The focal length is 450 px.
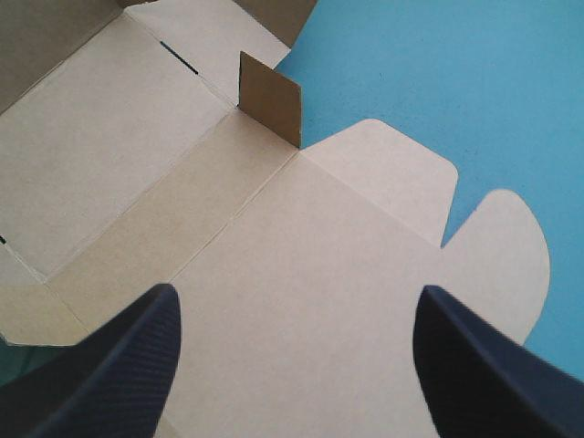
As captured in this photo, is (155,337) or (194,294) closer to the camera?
(155,337)

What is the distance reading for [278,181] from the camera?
49.8cm

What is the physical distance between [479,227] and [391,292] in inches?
4.67

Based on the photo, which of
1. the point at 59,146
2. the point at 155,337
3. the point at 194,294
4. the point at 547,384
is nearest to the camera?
the point at 547,384

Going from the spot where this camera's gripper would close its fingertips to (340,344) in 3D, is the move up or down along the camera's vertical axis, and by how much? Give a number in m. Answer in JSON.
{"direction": "down", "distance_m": 0.099}

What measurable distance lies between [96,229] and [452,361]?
439 millimetres

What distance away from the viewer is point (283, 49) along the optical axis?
1.922 feet

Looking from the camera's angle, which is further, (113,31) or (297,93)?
(113,31)

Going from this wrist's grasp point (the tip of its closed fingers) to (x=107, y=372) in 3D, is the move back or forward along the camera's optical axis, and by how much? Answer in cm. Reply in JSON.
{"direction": "back", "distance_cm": 4.3}

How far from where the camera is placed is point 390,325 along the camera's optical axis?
0.41m

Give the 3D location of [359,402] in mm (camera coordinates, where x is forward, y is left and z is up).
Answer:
(381, -58, -172)

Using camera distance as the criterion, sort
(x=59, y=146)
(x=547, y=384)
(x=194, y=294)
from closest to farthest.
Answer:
(x=547, y=384)
(x=194, y=294)
(x=59, y=146)

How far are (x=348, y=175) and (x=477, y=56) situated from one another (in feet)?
0.85

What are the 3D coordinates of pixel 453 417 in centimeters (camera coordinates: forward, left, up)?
(9.7, -3.5, -4.7)

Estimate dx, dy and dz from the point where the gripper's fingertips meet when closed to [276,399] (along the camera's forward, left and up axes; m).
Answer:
(0.261, 0.014, -0.138)

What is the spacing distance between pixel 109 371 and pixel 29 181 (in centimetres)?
48.8

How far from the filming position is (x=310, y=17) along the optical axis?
0.64 m

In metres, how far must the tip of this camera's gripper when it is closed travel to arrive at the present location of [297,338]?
0.30

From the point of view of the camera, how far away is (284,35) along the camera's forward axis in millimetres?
569

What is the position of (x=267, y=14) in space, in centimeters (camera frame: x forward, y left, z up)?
(56.4, 2.9, 22.9)

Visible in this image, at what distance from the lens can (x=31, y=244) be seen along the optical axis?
1.508 ft

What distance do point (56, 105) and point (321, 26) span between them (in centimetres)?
36.0

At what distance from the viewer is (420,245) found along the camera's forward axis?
45.5 cm

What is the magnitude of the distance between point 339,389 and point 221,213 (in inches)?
8.19

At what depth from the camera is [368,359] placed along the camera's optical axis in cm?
39.9

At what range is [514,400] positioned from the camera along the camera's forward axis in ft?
0.24

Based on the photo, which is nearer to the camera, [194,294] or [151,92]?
[194,294]
